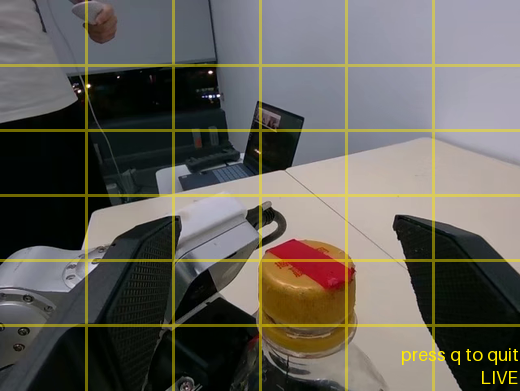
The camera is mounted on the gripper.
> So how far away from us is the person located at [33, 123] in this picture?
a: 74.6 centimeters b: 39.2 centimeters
a
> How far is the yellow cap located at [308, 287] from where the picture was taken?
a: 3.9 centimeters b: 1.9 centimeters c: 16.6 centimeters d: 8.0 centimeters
d
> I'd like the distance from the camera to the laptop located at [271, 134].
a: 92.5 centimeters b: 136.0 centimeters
a
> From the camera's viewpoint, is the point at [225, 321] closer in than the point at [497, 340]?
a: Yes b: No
b
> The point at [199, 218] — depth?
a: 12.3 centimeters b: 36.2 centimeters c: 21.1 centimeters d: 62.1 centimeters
a
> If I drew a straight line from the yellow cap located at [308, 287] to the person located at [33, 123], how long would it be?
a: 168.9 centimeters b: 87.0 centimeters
b
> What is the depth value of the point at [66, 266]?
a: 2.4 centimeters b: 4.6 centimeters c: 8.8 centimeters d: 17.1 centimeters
d
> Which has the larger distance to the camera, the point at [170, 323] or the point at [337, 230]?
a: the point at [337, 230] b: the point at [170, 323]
a
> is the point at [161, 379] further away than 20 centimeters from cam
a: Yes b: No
b
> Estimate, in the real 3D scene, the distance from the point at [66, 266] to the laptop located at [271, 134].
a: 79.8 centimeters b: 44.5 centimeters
a
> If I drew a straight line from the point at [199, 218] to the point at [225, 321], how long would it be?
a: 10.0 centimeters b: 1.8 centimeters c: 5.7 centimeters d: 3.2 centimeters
c
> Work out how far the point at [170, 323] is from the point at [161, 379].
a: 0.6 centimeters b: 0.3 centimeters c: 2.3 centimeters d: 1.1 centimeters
c
